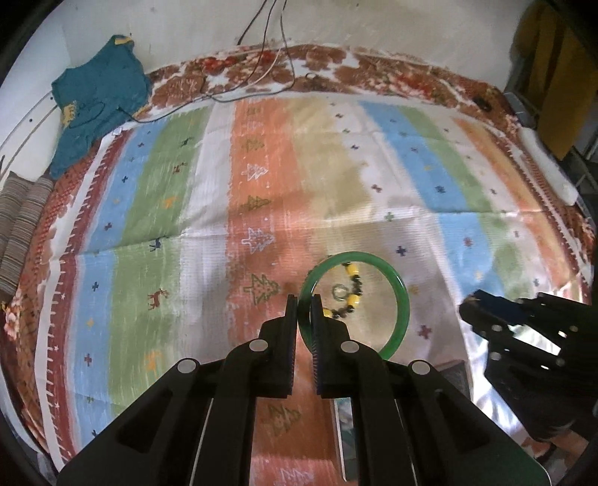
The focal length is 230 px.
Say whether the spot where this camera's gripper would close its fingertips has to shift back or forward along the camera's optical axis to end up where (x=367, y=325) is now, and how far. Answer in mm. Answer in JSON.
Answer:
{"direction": "forward", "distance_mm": 122}

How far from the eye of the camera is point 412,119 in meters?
0.497

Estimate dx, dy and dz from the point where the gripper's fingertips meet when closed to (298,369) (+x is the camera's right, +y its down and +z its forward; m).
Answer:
(-0.004, 0.096, 0.091)

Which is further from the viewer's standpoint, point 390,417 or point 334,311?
point 334,311

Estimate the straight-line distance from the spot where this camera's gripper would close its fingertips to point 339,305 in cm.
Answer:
14.3

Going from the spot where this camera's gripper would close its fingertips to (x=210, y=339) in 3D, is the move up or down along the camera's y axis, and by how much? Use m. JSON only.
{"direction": "down", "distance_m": 0.068}

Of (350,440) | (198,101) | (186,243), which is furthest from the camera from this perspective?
(198,101)

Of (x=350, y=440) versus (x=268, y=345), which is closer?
(x=268, y=345)

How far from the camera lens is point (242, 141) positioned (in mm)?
393

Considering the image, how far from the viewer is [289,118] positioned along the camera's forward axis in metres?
0.439

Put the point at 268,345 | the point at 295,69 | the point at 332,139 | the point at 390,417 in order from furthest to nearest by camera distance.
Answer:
the point at 295,69 → the point at 332,139 → the point at 268,345 → the point at 390,417

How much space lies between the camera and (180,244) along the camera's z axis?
0.280m

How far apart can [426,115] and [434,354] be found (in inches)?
24.81

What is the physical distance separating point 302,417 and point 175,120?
0.633 metres

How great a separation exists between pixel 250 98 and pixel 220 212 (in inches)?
14.35

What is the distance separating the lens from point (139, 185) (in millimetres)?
336

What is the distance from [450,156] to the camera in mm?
433

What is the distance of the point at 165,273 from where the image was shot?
0.260m

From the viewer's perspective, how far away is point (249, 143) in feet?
1.280

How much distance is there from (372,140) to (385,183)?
5.02 inches

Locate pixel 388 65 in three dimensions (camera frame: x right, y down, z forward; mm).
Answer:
(315, -672, 611)

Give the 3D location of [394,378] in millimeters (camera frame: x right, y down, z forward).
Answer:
(33, 47, 68)

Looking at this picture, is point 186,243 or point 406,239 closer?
point 186,243

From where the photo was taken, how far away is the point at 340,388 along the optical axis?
0.066 meters

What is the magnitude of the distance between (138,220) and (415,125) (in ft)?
2.106

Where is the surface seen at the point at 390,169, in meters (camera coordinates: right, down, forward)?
(0.159, -0.141, 0.380)

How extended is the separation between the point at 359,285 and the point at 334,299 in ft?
0.119
